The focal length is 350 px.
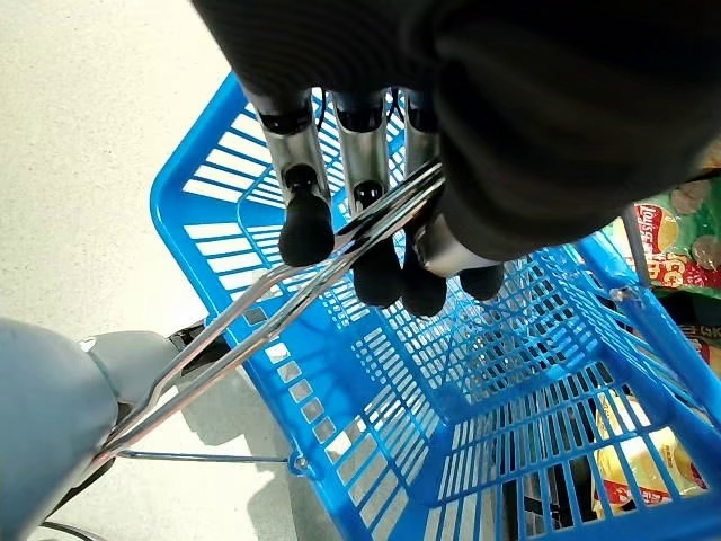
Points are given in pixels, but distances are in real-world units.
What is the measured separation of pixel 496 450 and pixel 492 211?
320mm

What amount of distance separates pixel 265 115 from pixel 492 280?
0.090m

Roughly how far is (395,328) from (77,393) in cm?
30.9

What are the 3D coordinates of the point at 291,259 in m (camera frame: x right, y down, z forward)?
(-0.024, -0.010, 0.110)

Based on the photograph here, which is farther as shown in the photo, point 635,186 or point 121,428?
point 121,428

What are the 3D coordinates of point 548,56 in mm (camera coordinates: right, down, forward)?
(23, -30, 46)

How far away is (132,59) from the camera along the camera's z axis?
72.0cm

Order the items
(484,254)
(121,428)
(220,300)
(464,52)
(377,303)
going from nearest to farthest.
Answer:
1. (464,52)
2. (484,254)
3. (377,303)
4. (121,428)
5. (220,300)

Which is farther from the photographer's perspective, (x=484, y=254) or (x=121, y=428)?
(x=121, y=428)

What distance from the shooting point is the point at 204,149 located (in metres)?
0.247

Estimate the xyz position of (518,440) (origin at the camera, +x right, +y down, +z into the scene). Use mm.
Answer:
(138, 137, 326)

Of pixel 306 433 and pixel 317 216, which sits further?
pixel 306 433

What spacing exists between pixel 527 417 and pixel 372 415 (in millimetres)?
152

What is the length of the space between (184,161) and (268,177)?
0.242 feet

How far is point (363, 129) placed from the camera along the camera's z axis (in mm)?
115

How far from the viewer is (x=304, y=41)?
0.210 ft

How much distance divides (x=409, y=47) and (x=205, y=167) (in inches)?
11.46

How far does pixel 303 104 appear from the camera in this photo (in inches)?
4.10

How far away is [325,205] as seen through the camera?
118 mm

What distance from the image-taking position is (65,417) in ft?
0.536

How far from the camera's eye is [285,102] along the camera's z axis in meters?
0.094

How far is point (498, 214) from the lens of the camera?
0.070 meters

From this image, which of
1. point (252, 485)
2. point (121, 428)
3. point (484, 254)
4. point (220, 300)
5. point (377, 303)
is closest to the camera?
point (484, 254)
